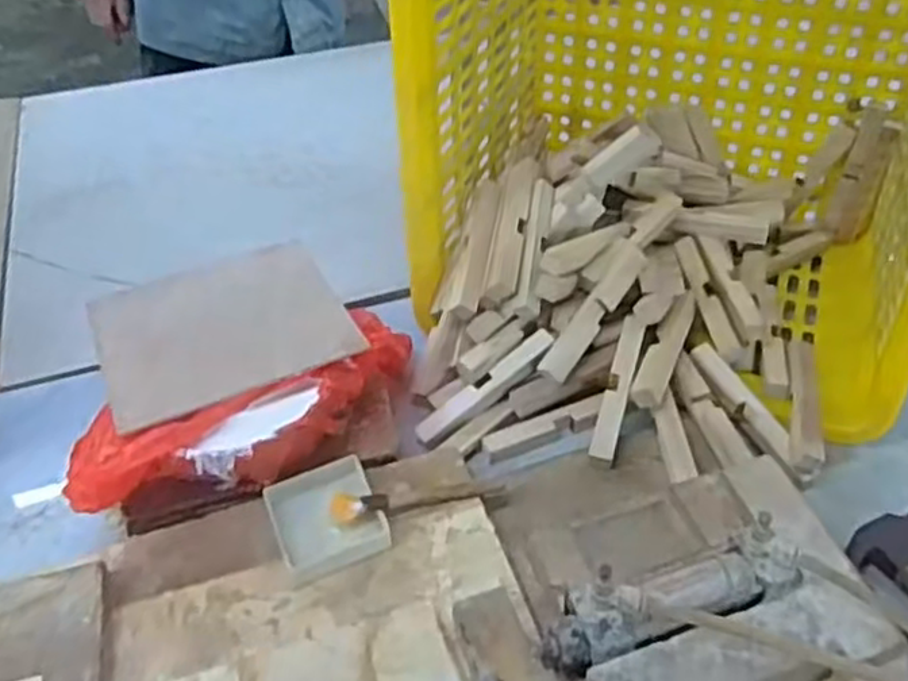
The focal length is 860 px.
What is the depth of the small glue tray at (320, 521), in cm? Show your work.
Edge pixels: (281, 556), (385, 514)
True size ≈ 7.9 cm
Apparent size = √((385 − 281)² + (556 − 514)²) = 112 px
Distance from the camera = focal length × true size / apparent size = 860 × 7.9 / 112 = 60.7 cm
